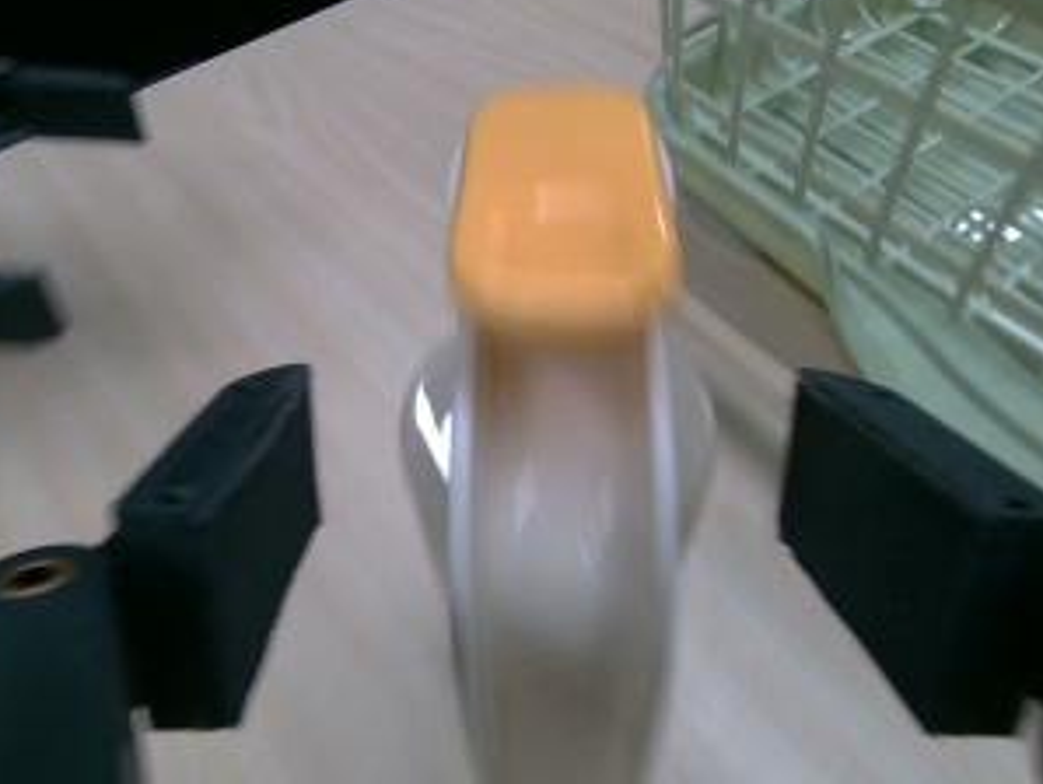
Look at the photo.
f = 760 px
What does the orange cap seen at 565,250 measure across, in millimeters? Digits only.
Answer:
24
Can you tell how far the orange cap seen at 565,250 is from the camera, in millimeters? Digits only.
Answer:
83
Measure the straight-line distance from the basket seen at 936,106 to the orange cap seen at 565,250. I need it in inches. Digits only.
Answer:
6.2
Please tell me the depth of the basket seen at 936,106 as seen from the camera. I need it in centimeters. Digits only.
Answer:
18.9
